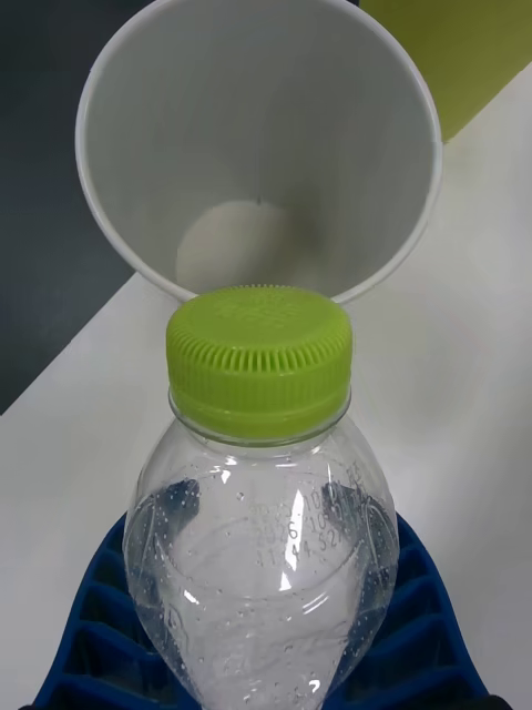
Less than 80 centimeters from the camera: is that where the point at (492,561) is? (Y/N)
Y

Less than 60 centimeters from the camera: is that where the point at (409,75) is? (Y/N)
Y

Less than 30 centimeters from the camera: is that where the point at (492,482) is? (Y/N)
N

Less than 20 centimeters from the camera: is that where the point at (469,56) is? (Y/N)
N

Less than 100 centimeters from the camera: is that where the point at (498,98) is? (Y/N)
Y

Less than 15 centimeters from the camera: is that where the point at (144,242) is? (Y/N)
N

